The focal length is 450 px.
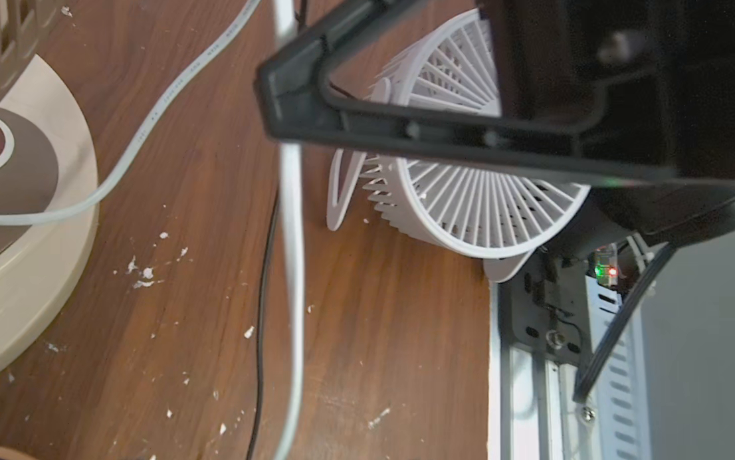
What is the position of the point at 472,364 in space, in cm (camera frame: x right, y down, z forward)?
(6.5, 8.4, 32.6)

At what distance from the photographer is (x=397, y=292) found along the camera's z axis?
32.3 centimetres

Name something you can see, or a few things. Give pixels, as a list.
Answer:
- thin black cable (259, 340)

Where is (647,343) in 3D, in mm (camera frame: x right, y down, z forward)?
(207, 80, 401)

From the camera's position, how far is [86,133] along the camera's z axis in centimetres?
22.4

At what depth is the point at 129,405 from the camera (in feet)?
0.711

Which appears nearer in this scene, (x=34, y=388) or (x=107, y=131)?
(x=34, y=388)

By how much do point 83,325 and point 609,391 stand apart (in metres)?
0.354

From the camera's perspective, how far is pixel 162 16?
320 millimetres

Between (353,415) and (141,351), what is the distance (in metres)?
0.127

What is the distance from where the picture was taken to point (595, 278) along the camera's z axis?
0.373 m

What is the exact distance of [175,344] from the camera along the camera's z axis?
0.787 feet

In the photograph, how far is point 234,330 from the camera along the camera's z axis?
259 millimetres

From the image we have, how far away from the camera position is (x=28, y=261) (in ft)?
0.631

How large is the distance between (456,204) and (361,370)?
0.111m

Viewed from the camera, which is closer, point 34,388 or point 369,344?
point 34,388

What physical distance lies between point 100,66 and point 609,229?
354 millimetres

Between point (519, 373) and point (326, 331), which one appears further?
point (519, 373)
